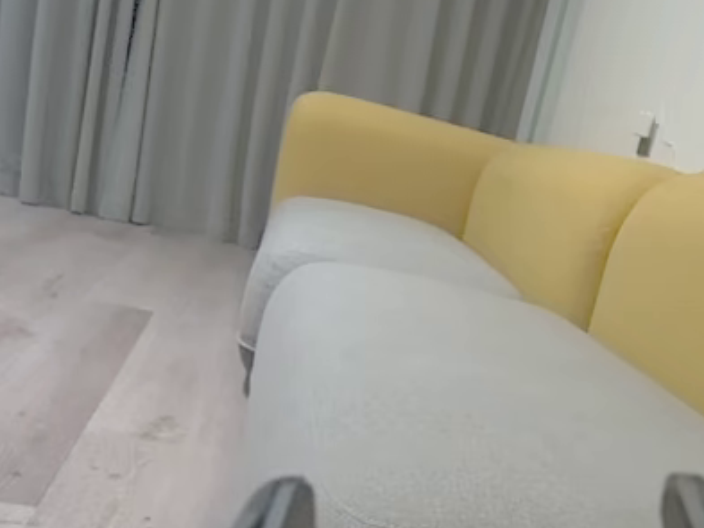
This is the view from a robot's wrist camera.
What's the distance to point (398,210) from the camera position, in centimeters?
287 centimeters
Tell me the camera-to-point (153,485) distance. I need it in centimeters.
134 centimeters
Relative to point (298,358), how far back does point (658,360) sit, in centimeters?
34 centimeters
